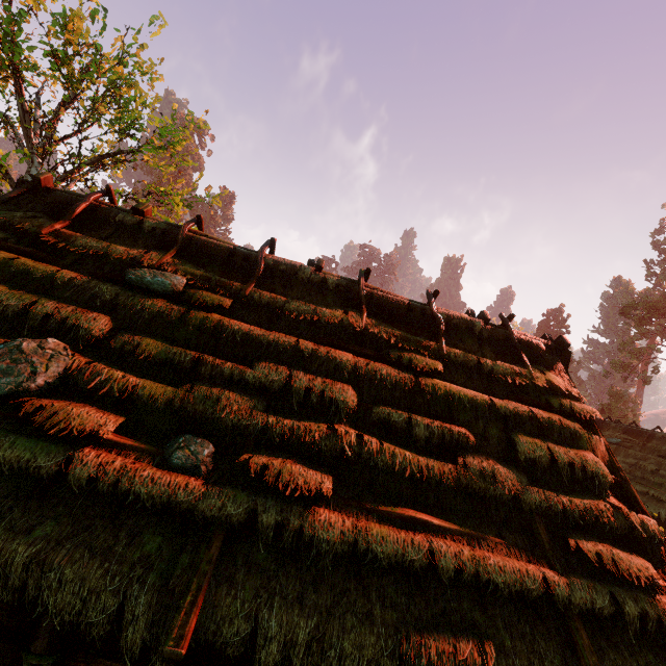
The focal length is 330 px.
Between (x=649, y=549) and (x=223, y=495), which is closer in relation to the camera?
(x=223, y=495)

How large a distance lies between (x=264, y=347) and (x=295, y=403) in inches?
46.9

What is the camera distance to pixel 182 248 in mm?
6855

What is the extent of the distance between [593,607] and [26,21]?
802 inches

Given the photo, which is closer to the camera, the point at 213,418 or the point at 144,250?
the point at 213,418

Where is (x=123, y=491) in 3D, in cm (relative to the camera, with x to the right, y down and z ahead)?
(-214, 162, 340)

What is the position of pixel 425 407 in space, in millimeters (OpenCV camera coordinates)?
(1519, 1227, 5492)

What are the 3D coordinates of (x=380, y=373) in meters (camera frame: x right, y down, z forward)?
(0.80, 0.68, 5.62)

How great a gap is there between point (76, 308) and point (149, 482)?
3.04 metres

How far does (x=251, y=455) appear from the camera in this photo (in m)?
4.04

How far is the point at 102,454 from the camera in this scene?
361 centimetres

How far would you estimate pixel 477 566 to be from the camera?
3.76 meters

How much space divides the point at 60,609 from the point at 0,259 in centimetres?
505

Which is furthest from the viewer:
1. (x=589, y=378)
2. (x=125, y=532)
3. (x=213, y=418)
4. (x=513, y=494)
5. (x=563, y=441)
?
(x=589, y=378)

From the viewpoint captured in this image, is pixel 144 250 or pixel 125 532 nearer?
pixel 125 532

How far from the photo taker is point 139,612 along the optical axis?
292cm

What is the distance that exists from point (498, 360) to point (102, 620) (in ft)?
23.6

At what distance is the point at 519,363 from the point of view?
723cm

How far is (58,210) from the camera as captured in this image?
6703 mm

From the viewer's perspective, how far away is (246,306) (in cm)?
620

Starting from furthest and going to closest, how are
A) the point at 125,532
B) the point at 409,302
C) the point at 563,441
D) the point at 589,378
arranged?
the point at 589,378 → the point at 409,302 → the point at 563,441 → the point at 125,532

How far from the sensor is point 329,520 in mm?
3684

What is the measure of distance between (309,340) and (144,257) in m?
3.43
